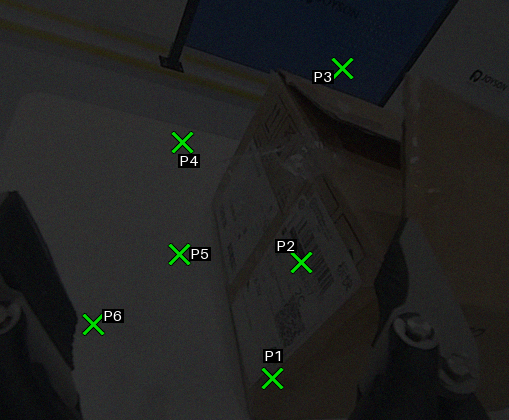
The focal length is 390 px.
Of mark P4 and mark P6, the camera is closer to mark P6.
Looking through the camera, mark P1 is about twenty-six centimetres away.
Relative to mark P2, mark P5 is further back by ten centimetres.
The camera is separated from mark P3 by two hundred forty-five centimetres.
